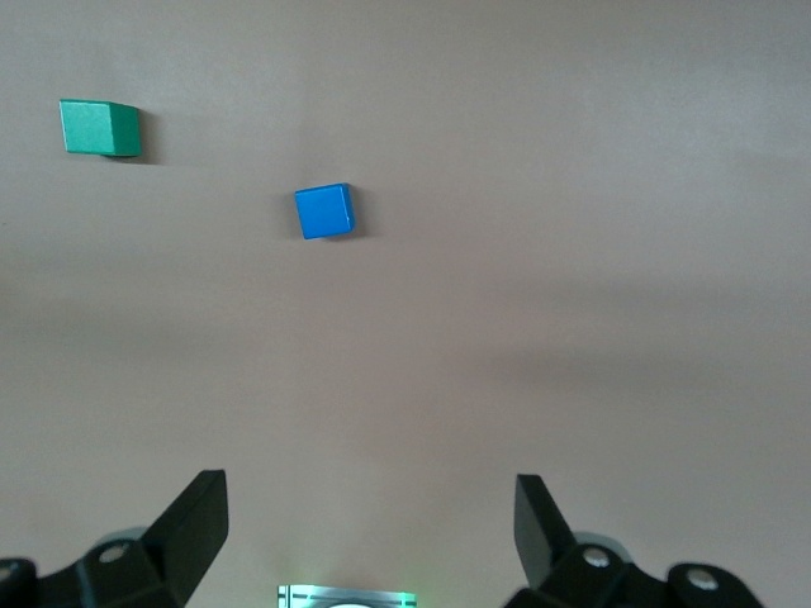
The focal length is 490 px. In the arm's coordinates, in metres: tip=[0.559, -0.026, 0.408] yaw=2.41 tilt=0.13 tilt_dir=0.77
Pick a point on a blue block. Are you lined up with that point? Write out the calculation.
Blue block: at (325, 205)
Going straight down, the gripper lands at: (398, 269)
Gap right in the picture ≈ -0.072 m
Gap up in the picture ≈ 0.075 m
Picture right, in the arm's axes = (cos(yaw), sin(yaw)) = (cos(2.41), sin(2.41)) = (-0.744, 0.668)
Picture up, in the arm's axes = (-sin(yaw), cos(yaw)) = (-0.668, -0.744)
Move = gap right × picture right + gap up × picture up = -0.072 × (-0.744, 0.668) + 0.075 × (-0.668, -0.744) = (0.003, -0.104) m
Target = tip + move = (0.559, -0.026) + (0.003, -0.104) = (0.562, -0.130) m
Distance to move = √(0.003² + (-0.104)²) = 0.104 m
Lined up (within 0.02 m)? 0.104 ≥ 0.02, so no
